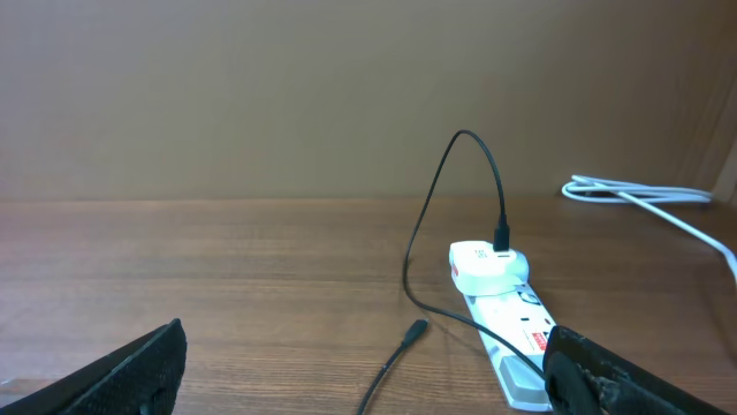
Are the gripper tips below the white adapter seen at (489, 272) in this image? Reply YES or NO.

YES.

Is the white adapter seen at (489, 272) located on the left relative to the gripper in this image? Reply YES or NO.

NO

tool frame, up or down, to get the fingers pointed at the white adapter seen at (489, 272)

In gripper coordinates, pointing straight at the white adapter seen at (489, 272) requires the gripper to move down.

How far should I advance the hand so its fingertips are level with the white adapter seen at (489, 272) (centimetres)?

The white adapter seen at (489, 272) is 21.4 centimetres ahead.

